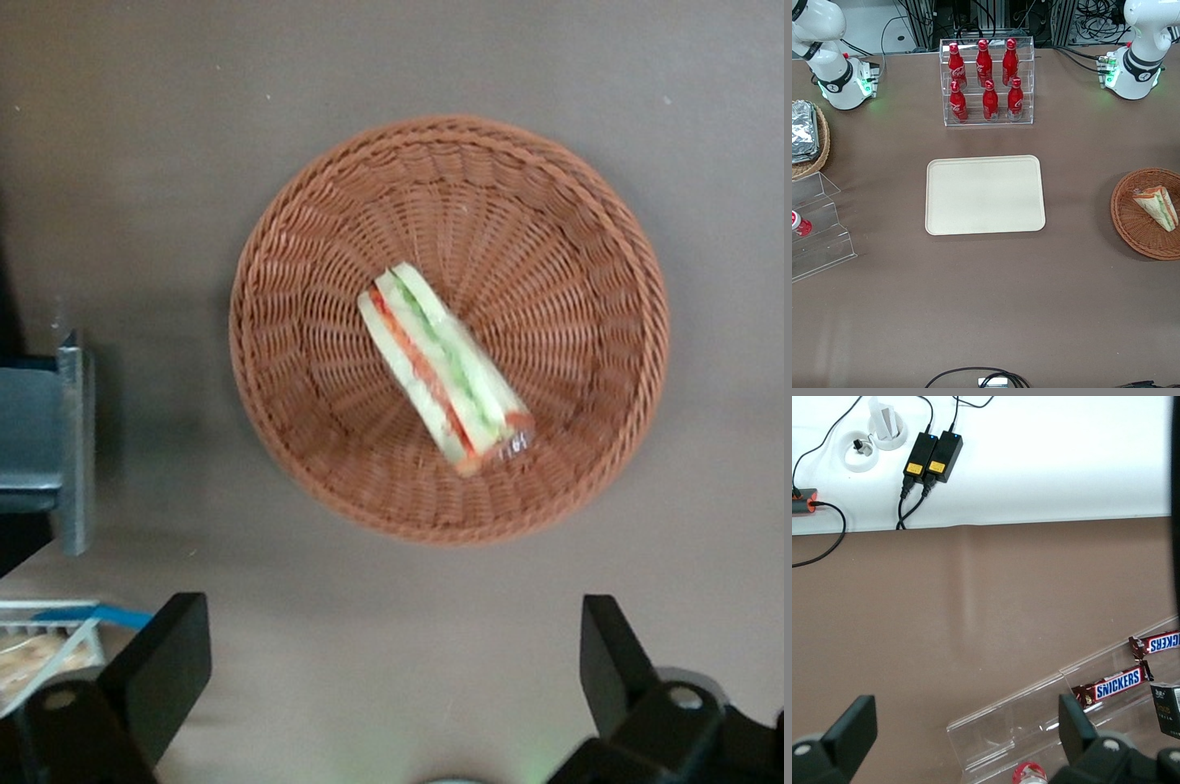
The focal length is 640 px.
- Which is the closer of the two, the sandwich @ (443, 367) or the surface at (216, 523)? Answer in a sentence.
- In the depth comparison of the sandwich @ (443, 367) and the surface at (216, 523), the closer one is the sandwich @ (443, 367).
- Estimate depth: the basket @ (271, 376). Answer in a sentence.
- The basket @ (271, 376) is at a depth of 18.3 in.
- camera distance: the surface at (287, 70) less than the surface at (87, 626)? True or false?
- true
